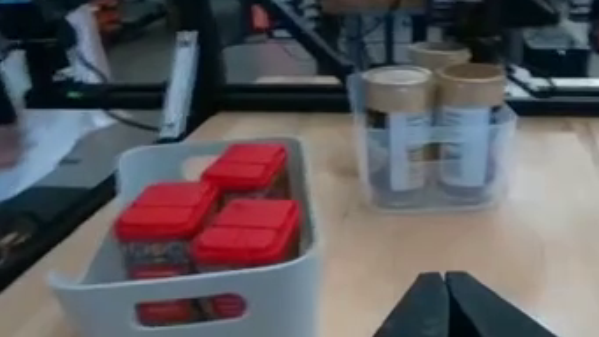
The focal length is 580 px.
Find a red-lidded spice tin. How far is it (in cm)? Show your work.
Location: (248, 172)
Edges: (202, 175), (286, 169)
Span in pixels = √((286 − 202)² + (175 − 169)²) = 84 px
True span ≈ 5.7 cm
Depth = focal length × true span ÷ span in pixels = 580 × 5.7 ÷ 84 = 39.4 cm
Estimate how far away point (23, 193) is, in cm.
55.0
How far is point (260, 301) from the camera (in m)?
0.291
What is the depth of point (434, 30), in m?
0.554
